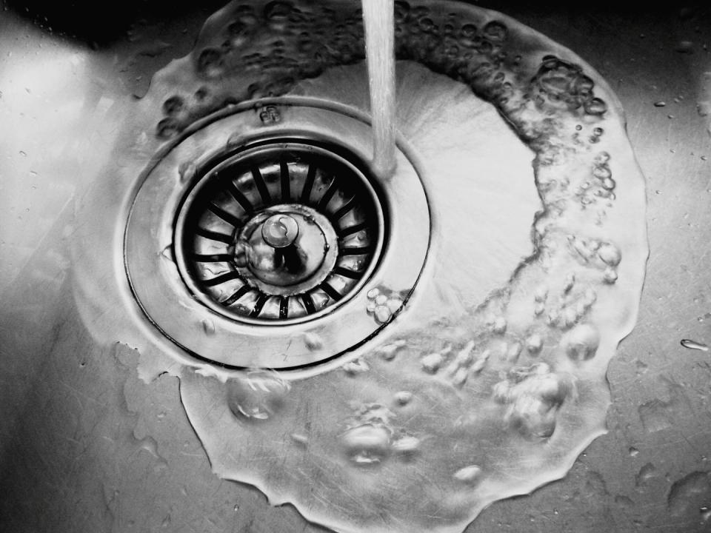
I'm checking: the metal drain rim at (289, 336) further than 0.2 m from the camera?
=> yes
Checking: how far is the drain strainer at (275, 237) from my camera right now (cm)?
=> 38.7 cm
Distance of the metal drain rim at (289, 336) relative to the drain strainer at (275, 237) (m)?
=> 0.038 m
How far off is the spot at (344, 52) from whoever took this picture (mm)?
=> 419 mm
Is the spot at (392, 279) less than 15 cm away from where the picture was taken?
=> no
